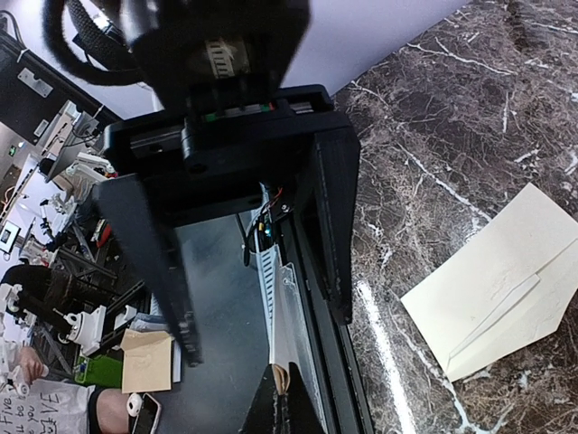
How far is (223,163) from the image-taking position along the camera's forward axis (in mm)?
122

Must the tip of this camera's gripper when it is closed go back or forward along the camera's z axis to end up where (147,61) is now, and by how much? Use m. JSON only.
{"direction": "back", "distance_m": 0.034}

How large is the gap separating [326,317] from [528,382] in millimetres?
266

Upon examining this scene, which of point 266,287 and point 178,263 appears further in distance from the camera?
point 266,287

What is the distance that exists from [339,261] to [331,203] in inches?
0.86

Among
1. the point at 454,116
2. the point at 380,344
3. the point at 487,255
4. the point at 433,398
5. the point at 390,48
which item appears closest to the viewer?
the point at 433,398

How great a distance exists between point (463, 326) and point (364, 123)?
39.9 centimetres

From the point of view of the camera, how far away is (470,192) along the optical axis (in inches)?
13.68

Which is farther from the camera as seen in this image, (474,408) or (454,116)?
(454,116)

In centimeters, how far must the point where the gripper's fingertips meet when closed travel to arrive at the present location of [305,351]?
32.4

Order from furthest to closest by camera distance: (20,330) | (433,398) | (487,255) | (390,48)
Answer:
(20,330) > (390,48) > (487,255) > (433,398)

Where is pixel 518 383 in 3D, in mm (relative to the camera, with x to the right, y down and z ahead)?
(231, 161, 208)

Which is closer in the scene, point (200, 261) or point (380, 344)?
point (380, 344)

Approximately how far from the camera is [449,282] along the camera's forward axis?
1.023 ft

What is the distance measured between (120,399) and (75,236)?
3.196 metres

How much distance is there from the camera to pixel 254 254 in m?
0.560

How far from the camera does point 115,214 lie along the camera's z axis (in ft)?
0.337

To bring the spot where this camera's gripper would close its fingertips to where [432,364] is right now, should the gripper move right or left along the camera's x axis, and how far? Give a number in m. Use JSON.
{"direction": "right", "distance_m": 0.162}

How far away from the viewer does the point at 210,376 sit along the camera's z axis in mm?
476

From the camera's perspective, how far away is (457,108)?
418 mm

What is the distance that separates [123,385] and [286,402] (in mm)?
728

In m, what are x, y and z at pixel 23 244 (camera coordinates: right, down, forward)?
(-2.636, 0.276, 2.412)

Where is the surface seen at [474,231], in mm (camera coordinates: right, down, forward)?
(231, 17, 321)

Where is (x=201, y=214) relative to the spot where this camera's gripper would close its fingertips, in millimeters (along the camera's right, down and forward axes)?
(-42, -53, 67)

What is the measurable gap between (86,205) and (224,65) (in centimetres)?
352.3

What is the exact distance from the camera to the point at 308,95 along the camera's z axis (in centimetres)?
12.9

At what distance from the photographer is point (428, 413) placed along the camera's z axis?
25.3 cm
